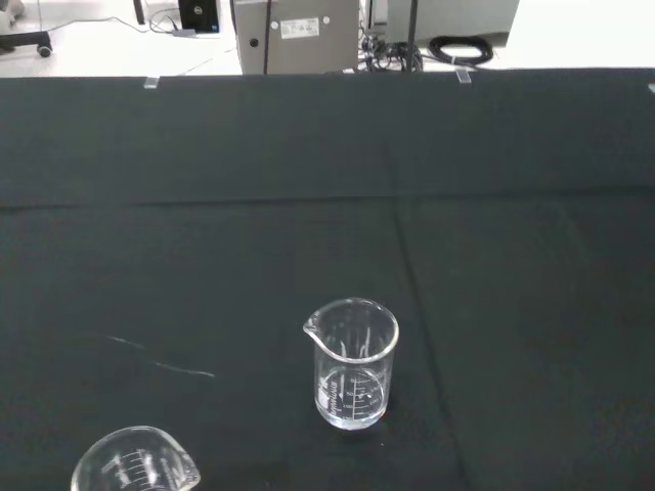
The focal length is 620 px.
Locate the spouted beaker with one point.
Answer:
(353, 363)

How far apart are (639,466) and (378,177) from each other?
1.447 feet

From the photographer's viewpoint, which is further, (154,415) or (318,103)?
(318,103)

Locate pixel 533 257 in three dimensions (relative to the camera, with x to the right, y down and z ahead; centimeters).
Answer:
(22.6, 1.2, 69.9)

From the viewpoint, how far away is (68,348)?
59.3cm

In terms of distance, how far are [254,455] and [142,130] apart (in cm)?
53.5

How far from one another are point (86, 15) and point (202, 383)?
2.70 metres

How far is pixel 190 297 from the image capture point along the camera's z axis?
64.4 cm

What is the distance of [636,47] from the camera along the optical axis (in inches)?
60.69

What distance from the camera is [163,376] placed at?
1.869 feet

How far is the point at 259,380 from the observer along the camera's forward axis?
1.865ft

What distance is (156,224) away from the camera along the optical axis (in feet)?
2.39

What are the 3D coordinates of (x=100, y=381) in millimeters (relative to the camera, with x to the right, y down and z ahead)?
(-206, 121, 566)

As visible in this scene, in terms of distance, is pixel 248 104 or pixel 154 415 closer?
pixel 154 415

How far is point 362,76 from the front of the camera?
1.01 meters

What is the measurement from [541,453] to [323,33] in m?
1.83

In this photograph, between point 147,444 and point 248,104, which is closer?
point 147,444

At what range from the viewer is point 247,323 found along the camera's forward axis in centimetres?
61.8
